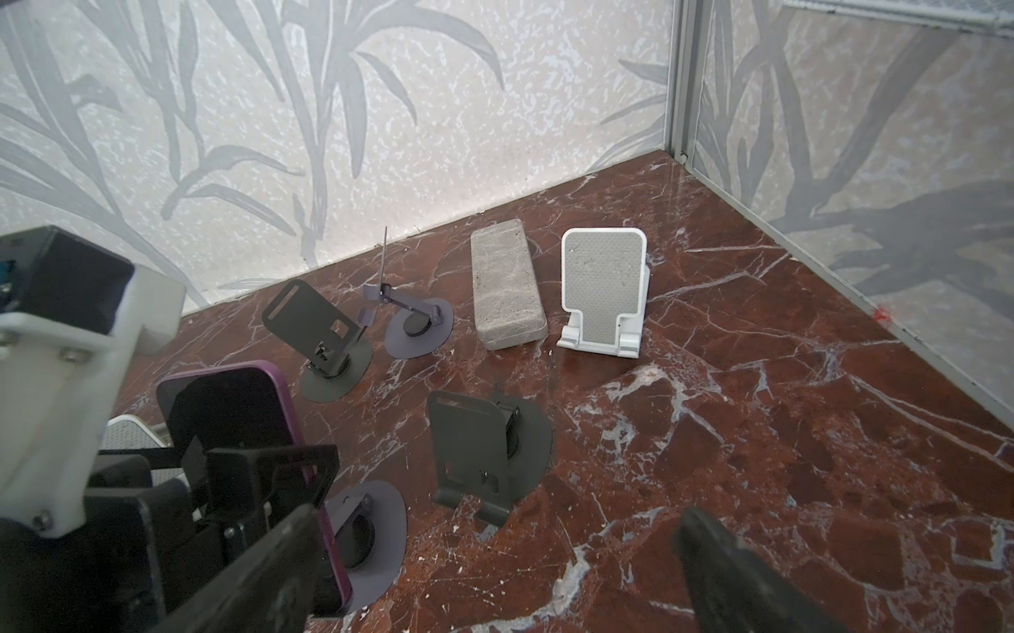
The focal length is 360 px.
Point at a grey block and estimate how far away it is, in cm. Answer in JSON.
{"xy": [512, 324], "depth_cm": 33.3}
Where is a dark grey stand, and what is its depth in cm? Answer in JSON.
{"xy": [491, 436], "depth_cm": 22.8}
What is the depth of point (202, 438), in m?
0.189
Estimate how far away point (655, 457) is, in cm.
25.7
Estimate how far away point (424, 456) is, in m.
0.305
